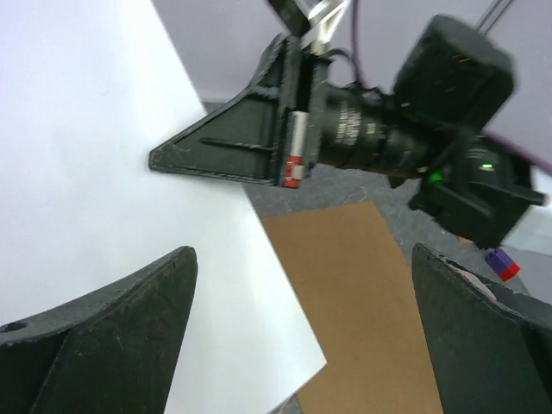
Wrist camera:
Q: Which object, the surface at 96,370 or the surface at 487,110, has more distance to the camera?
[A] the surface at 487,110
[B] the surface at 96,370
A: [A] the surface at 487,110
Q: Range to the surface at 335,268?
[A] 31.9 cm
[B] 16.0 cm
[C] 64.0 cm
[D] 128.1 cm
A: [C] 64.0 cm
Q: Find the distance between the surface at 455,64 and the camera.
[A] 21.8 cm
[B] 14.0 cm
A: [A] 21.8 cm
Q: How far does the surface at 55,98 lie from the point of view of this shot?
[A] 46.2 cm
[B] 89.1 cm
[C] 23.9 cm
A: [C] 23.9 cm
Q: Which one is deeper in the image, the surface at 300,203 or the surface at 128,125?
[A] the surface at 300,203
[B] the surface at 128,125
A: [A] the surface at 300,203
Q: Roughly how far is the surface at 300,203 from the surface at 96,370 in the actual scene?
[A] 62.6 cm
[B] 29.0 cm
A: [A] 62.6 cm
